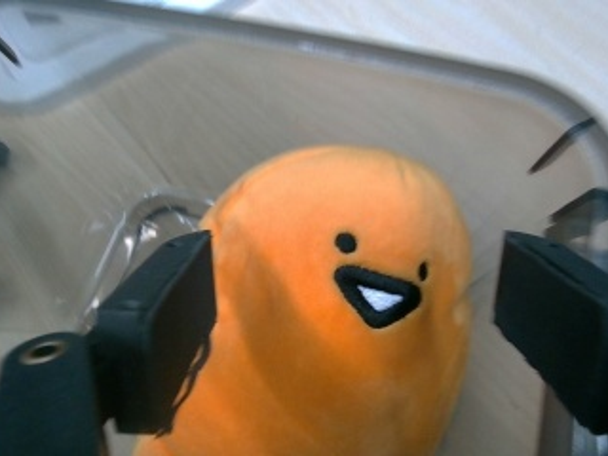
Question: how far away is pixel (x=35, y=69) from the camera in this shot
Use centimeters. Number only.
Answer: 31.4

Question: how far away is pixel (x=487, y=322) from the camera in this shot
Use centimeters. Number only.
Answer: 22.1

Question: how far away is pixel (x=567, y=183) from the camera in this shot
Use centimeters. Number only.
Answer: 24.4

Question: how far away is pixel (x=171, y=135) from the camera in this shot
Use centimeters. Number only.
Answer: 28.2

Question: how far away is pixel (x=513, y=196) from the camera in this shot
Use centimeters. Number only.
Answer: 24.4

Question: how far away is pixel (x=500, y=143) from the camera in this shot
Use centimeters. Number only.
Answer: 25.7

